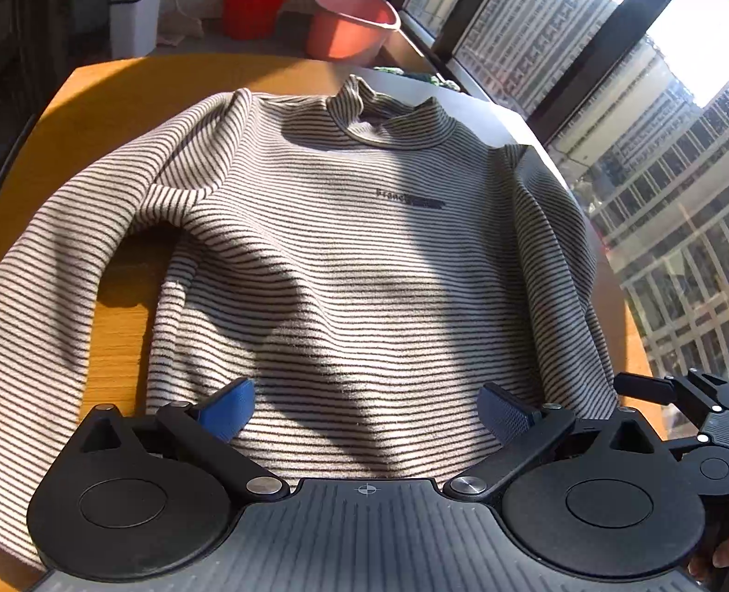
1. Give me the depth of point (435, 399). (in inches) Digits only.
6.3
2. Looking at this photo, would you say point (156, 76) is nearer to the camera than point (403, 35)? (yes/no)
Yes.
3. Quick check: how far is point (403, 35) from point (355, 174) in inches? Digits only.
64.3
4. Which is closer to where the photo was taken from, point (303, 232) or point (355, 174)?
point (303, 232)
